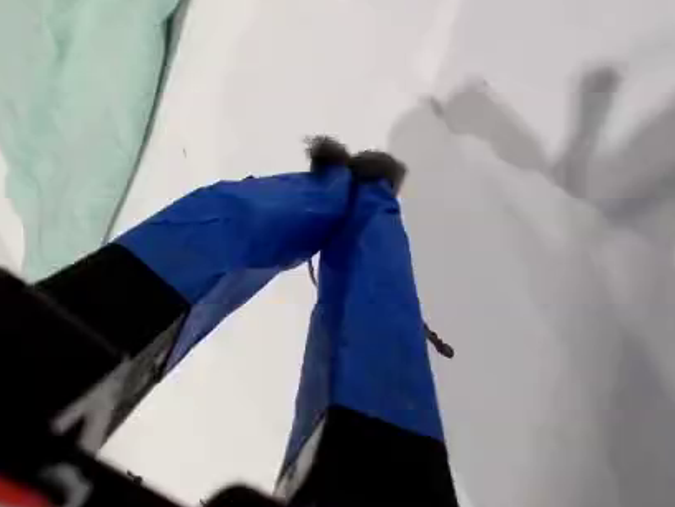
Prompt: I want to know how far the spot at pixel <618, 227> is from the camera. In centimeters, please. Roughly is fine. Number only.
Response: 16

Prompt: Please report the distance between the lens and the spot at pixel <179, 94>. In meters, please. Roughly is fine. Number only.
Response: 0.27

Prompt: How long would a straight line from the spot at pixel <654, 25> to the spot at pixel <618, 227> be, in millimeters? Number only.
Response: 39

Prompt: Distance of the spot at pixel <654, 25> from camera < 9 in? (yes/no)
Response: yes

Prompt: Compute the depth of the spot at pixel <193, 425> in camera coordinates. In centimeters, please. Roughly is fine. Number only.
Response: 29

